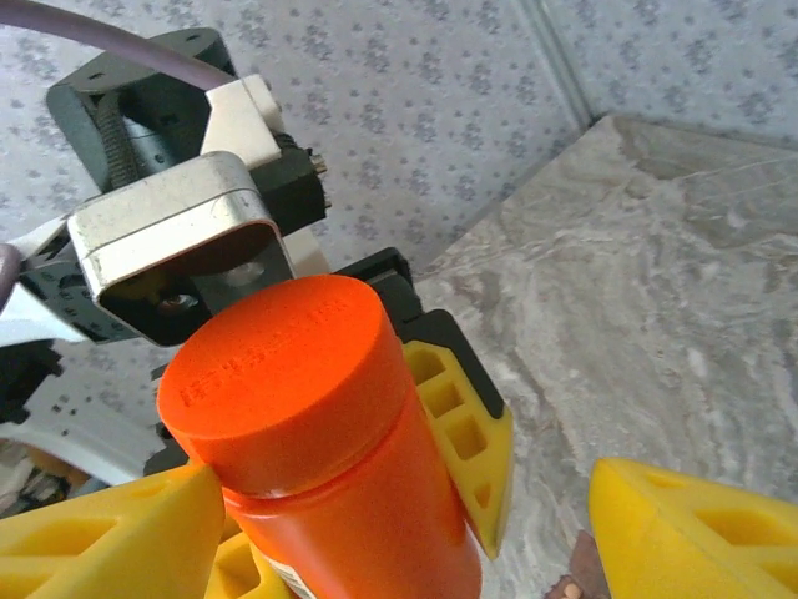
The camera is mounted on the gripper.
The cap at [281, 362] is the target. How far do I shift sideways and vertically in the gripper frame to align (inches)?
left 0.9, then up 0.9
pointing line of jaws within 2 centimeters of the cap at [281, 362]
No
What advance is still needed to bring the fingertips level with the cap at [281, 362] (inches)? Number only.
0.3
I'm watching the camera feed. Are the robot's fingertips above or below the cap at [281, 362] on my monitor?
Below
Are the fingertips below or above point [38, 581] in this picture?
Above
